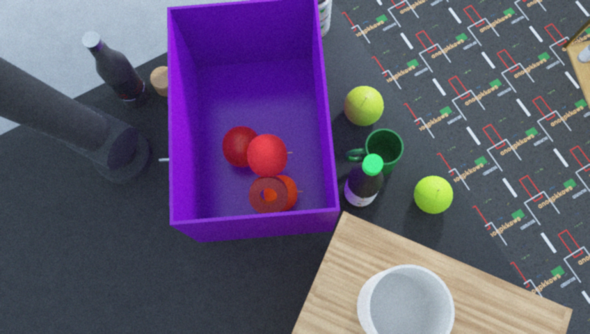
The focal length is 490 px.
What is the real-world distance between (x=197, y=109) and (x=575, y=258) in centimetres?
152.9

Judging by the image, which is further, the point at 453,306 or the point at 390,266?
the point at 390,266

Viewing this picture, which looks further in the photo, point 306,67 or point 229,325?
point 306,67

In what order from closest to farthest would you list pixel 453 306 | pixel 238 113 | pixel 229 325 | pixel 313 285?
pixel 453 306
pixel 313 285
pixel 229 325
pixel 238 113

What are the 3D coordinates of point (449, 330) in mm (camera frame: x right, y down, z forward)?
(158, 167, 506)

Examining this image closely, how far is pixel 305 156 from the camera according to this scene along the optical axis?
1005mm

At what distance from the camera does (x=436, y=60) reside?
204.1 centimetres

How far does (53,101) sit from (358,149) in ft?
1.691

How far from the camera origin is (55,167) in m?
1.012

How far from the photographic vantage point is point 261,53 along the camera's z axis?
1.029 m

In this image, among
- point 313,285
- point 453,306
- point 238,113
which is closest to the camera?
point 453,306

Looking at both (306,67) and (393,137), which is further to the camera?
(306,67)

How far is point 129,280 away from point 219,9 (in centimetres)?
53.3

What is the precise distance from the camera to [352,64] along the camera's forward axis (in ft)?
3.480

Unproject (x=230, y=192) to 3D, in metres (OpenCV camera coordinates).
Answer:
(-0.128, 0.051, 0.987)

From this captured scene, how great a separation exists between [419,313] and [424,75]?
1571mm

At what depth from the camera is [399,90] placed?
2.008 metres

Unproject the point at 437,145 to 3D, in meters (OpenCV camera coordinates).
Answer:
(0.558, -0.083, 1.942)

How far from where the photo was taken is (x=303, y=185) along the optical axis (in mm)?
988

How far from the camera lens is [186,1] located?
4.906 feet

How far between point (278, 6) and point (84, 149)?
0.418 meters

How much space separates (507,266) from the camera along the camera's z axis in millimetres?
941

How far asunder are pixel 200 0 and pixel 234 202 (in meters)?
0.814
